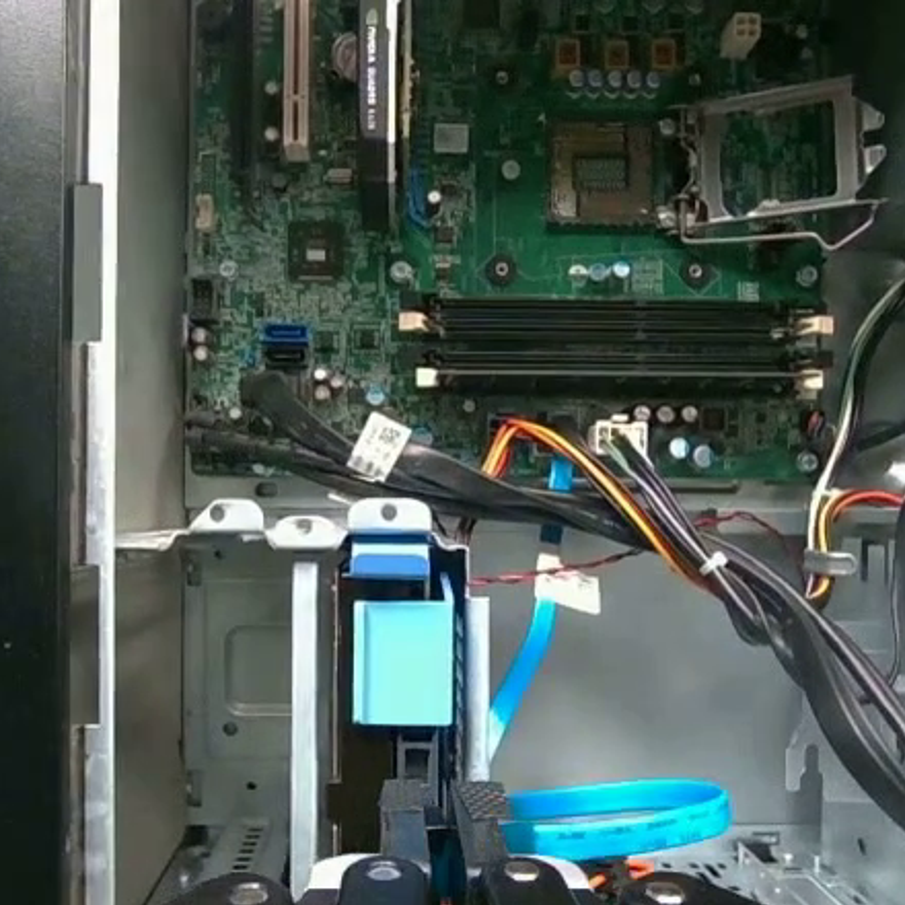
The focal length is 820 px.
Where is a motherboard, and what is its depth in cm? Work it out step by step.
Pixel: (476, 214)
Edge pixels: (190, 240), (823, 240)
Size in the image = 823 − 190 = 633 px
True size ≈ 24.3 cm
Distance from the camera = focal length × true size / size in the image = 820 × 24.3 / 633 = 31.5 cm
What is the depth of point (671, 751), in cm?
33.0
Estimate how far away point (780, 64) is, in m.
0.31
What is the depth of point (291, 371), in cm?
31.2
